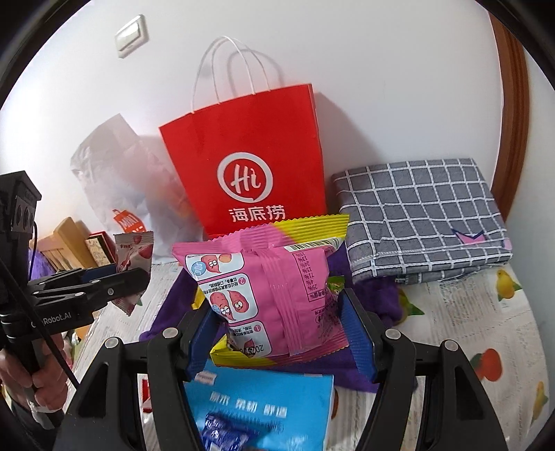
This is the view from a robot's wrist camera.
1. Is it more than 10cm from the camera to the point at x=426, y=103?
Yes.
2. does the camera sit more than 20cm from the pink sweet-potato snack packet at x=267, y=288
No.
3. Estimate how far from the lens the point at x=119, y=250 is.
16.4cm.
4. I'm wondering how far the blue tissue box at x=264, y=406 is from the point at x=458, y=244.
34.6cm.
5. What's the camera depth reading for the blue tissue box at x=264, y=406?
15.2cm.
6. Please tell me the depth of the point at x=353, y=221 as seen from the camera.
32.0cm.
